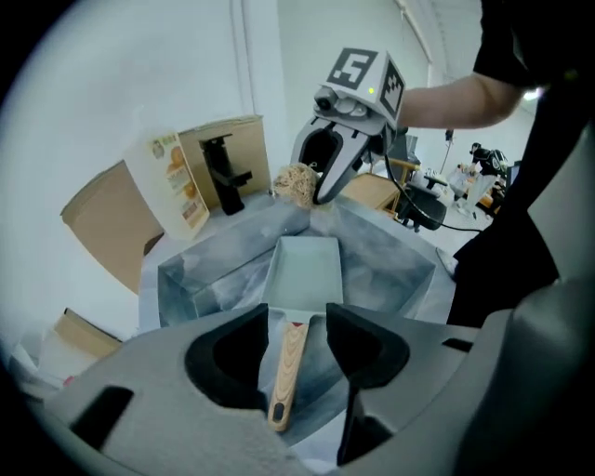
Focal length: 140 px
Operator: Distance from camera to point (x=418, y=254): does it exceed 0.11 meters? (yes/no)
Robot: yes
